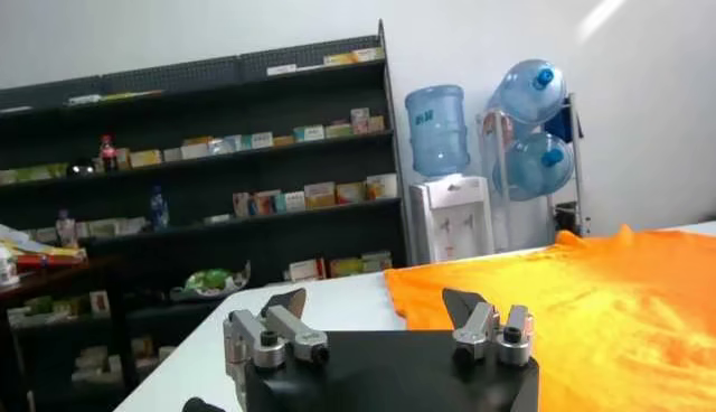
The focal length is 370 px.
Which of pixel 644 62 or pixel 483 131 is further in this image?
pixel 644 62

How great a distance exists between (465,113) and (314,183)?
0.863 meters

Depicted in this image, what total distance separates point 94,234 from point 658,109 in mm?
3012

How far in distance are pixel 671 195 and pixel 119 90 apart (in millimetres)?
2962

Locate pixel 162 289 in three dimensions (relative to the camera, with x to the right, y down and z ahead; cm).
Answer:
(-103.3, 40.8, 193.8)

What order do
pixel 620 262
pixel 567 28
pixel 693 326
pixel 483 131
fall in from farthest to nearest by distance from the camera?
pixel 567 28 > pixel 483 131 > pixel 620 262 > pixel 693 326

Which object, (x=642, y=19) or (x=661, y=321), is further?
(x=642, y=19)

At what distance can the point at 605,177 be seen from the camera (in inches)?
77.46

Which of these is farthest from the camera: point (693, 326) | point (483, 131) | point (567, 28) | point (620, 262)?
point (567, 28)

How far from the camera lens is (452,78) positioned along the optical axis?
1.896 meters

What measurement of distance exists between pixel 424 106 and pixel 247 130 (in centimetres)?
90.5

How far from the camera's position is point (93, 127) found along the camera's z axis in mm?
1883

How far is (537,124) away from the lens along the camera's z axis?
162.0 centimetres

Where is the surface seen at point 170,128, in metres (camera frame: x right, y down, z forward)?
(-0.968, -0.431, 1.892)

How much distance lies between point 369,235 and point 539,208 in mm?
918

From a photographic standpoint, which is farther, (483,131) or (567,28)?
(567,28)

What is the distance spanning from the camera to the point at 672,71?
1.912 meters

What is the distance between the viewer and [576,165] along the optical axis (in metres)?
1.608

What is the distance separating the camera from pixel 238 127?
189.2cm

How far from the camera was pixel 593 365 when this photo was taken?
0.322 metres

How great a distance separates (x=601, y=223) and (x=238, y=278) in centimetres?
196.2

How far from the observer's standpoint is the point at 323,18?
6.078 ft

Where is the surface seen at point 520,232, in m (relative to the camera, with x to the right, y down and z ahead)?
(0.871, 0.109, 1.974)
